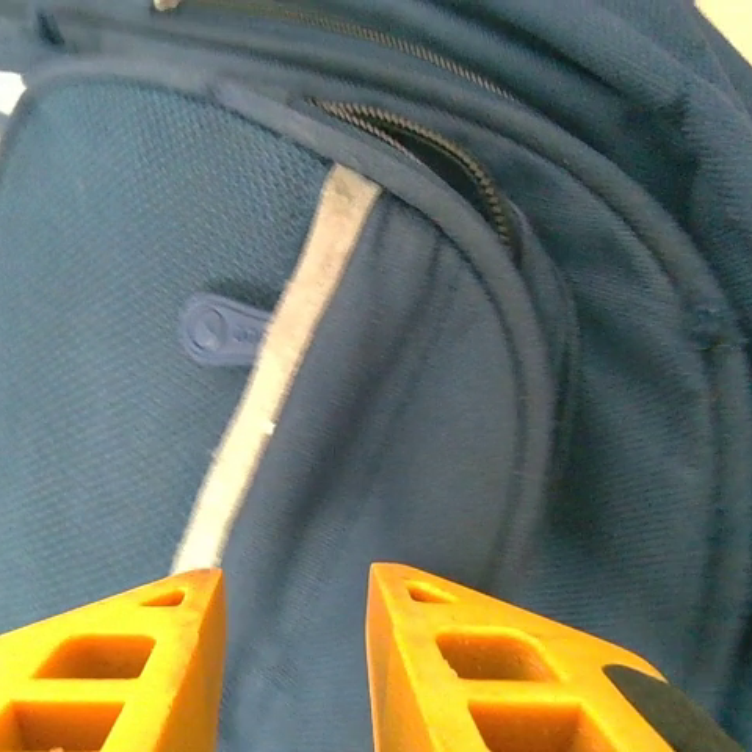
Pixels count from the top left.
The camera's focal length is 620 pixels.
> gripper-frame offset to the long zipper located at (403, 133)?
1.7 cm to the right / 6.2 cm up / 4.4 cm forward
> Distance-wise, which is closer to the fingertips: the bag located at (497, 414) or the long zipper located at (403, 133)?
The bag
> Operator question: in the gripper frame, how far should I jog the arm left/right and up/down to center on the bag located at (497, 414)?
3.2 cm to the right / 2.1 cm up
